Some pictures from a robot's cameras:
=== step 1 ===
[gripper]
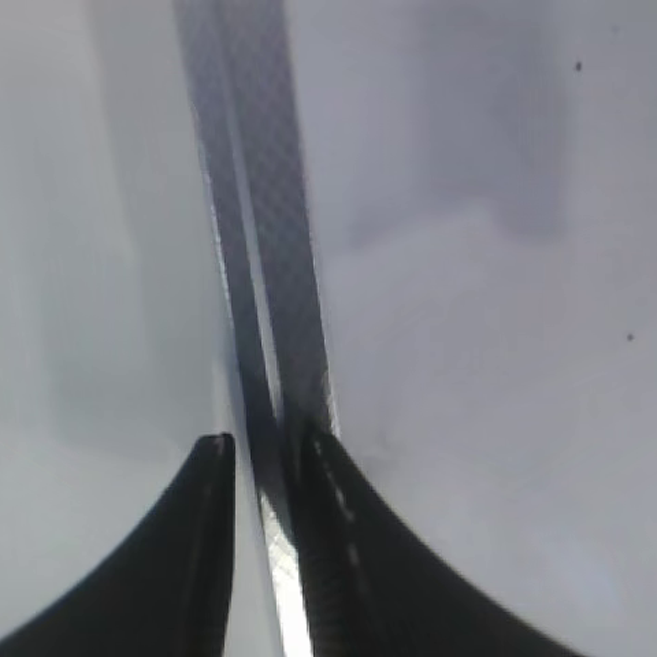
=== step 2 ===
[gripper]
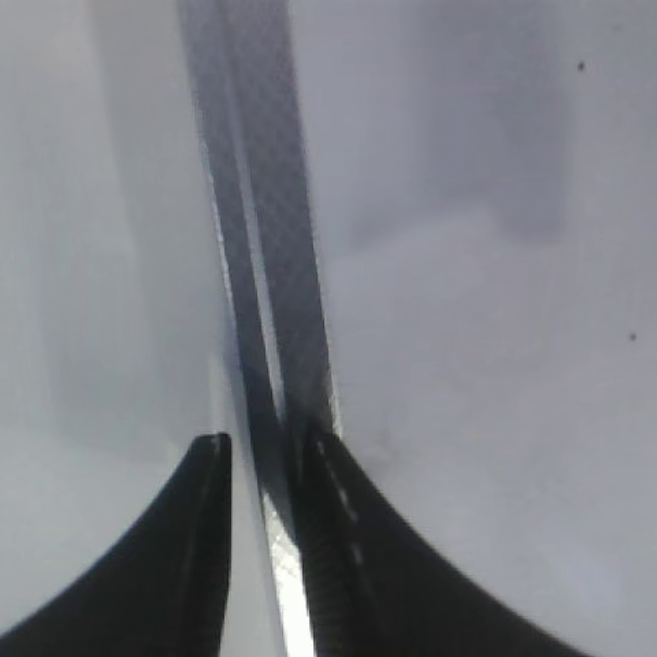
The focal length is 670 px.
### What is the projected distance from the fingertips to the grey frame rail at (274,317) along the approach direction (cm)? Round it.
1 centimetre

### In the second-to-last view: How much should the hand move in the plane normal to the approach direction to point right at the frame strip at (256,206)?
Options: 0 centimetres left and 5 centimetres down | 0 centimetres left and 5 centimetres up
0 centimetres left and 5 centimetres up

